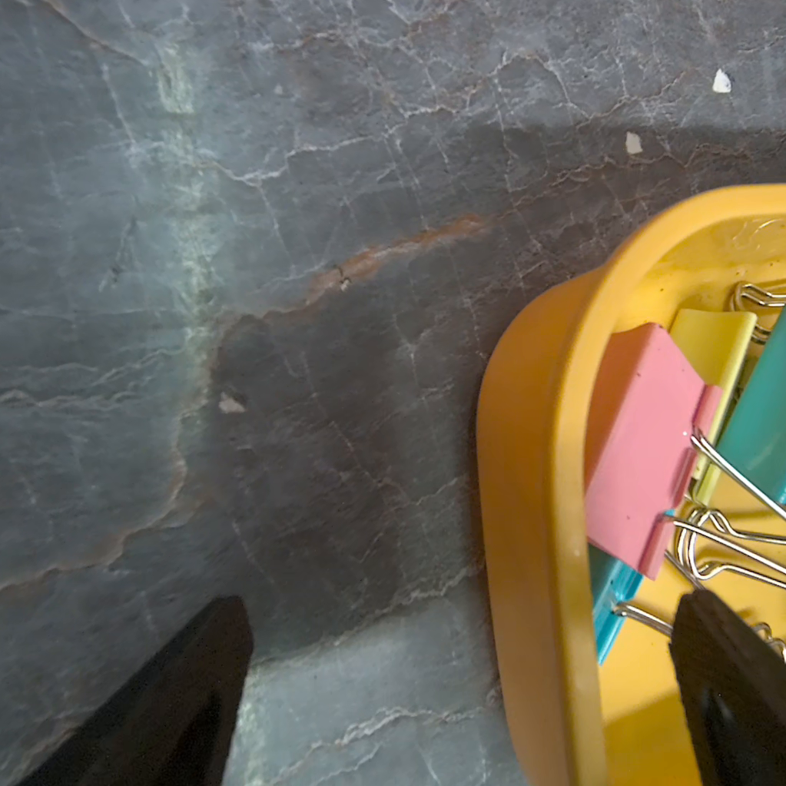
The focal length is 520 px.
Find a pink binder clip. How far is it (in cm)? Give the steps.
Pixel: (654, 400)
Endpoints: (600, 549), (675, 342)
Size in the image = sqrt((675 - 600)**2 + (549 - 342)**2) = 220 px
Real size ~ 5.2 cm
Distance = focal length * real size / size in the image = 520 * 5.2 / 220 = 12.3 cm
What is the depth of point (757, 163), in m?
0.20
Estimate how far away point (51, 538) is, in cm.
11.4
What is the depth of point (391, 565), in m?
0.14
